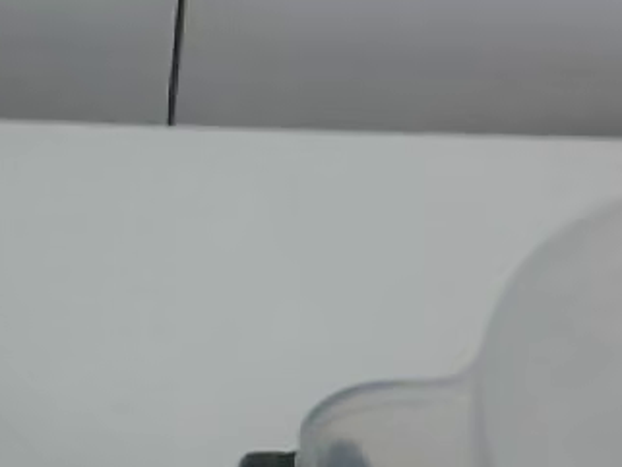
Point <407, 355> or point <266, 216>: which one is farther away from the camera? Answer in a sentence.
Looking at point <407, 355> and point <266, 216>, the one further back is point <266, 216>.
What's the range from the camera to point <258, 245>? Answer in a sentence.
The camera sees point <258, 245> at a depth of 380 millimetres.
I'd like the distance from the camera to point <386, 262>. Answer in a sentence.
The z-distance from the camera to point <386, 262> is 384 millimetres.
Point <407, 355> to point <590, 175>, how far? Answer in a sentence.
Point <407, 355> and point <590, 175> sit about 166 millimetres from each other.
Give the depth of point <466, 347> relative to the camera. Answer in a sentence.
From the look of it, point <466, 347> is 352 millimetres from the camera.
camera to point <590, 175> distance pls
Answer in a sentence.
Looking through the camera, point <590, 175> is about 461 millimetres away.
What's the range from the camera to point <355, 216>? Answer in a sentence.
The camera's distance to point <355, 216> comes out to 406 millimetres.
